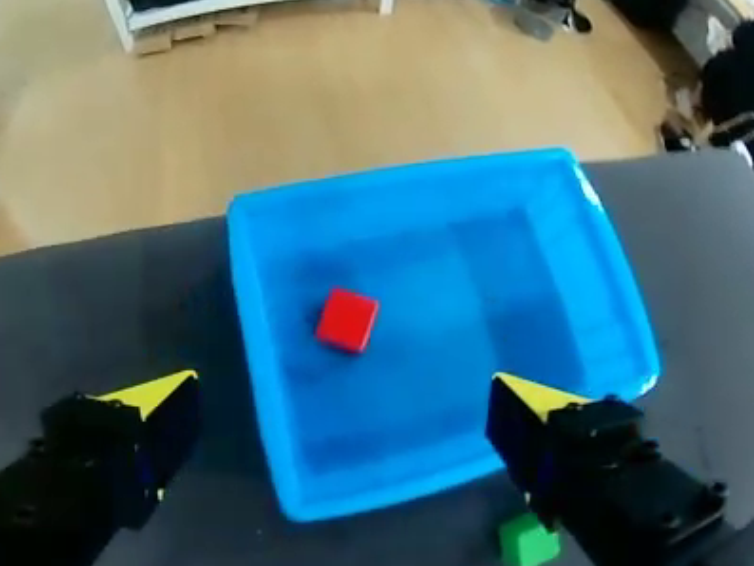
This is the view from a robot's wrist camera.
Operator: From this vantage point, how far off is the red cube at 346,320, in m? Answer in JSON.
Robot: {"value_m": 0.221}
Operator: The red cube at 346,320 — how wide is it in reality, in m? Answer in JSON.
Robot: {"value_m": 0.030}
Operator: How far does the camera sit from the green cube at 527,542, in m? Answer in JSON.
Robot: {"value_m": 0.168}
